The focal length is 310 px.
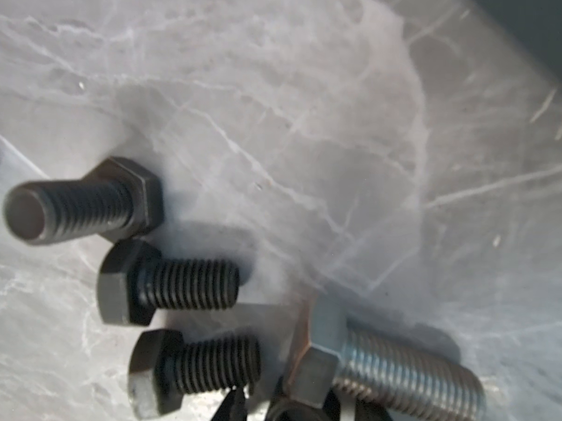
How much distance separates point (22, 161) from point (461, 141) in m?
0.136

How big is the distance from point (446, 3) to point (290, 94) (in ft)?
0.142

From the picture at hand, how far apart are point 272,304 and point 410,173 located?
0.054m

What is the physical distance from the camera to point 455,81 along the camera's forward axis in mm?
79

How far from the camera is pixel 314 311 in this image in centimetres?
7.7

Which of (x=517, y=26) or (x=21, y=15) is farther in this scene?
(x=21, y=15)

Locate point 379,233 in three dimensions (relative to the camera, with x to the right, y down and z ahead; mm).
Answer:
(28, 6, 87)

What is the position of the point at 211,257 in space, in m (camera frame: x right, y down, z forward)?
(-0.021, 0.014, 0.099)

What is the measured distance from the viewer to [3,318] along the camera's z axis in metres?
0.119

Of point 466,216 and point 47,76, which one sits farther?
point 47,76

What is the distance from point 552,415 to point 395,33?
0.108m

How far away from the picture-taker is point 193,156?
9.7 cm

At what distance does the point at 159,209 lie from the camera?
99 mm

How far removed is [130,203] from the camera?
91 millimetres

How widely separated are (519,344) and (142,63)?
0.131 m

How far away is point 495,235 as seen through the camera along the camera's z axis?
0.080 meters

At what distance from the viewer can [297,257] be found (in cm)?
9.3

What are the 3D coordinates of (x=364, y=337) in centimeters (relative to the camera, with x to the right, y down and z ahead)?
(2.2, 3.1, 7.9)

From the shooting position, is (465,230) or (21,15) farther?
(21,15)

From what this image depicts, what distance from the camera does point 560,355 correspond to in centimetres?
7.9

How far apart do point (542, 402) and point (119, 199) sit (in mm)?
129
